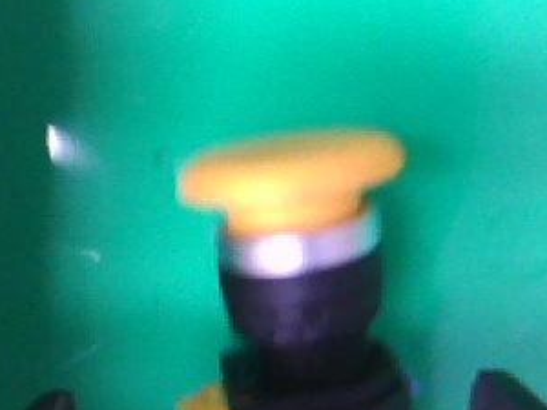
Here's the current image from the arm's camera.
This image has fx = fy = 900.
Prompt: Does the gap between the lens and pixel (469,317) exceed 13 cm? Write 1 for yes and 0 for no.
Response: 1

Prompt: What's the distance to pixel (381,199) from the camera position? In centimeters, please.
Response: 17.4 cm.

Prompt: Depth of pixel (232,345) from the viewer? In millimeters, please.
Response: 173 mm.

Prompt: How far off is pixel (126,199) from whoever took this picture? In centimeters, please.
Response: 16.6 cm.

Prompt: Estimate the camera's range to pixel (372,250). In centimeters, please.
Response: 15.2 cm.

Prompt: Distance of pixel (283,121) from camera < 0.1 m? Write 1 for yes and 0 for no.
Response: 0

